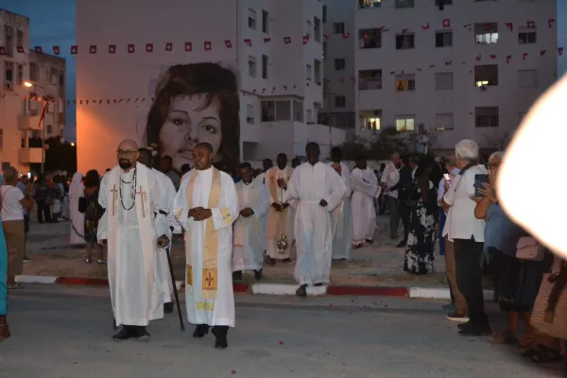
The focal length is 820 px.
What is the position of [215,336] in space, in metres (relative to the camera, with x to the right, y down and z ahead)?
(-0.65, 1.43, 7.91)

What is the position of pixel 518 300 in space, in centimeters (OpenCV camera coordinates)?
(216, 102, 752)

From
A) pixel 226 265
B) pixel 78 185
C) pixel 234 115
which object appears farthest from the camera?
pixel 234 115

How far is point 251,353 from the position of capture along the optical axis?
7.52m

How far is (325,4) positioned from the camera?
64.5 m

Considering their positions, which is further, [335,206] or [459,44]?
[459,44]

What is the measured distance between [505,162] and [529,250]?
1.14m

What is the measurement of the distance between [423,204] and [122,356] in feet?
20.7

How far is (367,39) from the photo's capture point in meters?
55.5

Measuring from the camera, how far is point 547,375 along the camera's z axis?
6684mm

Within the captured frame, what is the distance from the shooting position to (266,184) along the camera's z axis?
15641mm

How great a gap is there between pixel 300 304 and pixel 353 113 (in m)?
51.6

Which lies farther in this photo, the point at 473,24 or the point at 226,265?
the point at 473,24

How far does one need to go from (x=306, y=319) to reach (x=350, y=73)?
180 feet

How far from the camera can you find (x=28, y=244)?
20.0 m

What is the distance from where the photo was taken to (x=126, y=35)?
46.8 metres

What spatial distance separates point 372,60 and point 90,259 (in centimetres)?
4226

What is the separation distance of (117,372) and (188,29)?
132ft

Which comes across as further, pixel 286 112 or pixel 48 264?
pixel 286 112

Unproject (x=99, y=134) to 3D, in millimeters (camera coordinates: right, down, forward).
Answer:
(-10730, -3172, 47688)

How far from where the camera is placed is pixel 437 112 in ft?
178

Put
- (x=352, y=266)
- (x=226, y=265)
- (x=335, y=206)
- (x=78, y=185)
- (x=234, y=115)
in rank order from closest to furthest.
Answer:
(x=226, y=265) < (x=335, y=206) < (x=352, y=266) < (x=78, y=185) < (x=234, y=115)

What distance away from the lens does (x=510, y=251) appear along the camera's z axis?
750 centimetres
